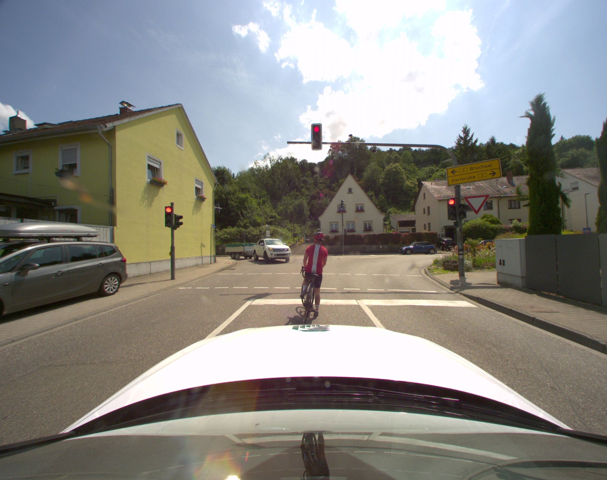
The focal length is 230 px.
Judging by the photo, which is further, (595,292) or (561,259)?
(561,259)

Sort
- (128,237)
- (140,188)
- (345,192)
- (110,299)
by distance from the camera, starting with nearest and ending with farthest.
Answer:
(110,299) < (128,237) < (140,188) < (345,192)

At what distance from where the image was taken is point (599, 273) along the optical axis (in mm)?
4498

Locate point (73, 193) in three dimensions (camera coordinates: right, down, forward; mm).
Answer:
(-10149, -1952, 9856)

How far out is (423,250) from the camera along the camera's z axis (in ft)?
81.0

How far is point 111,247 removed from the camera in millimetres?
7035

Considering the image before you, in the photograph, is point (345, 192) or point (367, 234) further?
point (345, 192)

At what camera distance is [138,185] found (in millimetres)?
10527

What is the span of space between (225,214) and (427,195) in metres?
35.1

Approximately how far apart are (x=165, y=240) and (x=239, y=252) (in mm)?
9999

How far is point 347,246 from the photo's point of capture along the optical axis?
1161 inches

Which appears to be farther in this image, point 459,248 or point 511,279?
point 459,248

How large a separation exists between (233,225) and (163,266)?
30.7 m

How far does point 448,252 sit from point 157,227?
629 inches

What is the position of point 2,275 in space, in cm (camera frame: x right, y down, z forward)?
(-604, 73, 450)

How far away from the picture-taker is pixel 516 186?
7761 mm

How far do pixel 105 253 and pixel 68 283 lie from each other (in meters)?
1.37

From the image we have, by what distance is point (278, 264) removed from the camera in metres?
15.1

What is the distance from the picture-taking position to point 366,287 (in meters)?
7.37

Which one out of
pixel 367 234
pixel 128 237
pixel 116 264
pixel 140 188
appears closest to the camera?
pixel 116 264

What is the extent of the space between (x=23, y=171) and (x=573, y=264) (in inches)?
793

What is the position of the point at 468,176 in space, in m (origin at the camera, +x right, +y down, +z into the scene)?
(6.33, -2.43, 8.94)

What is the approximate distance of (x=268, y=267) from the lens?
45.7ft
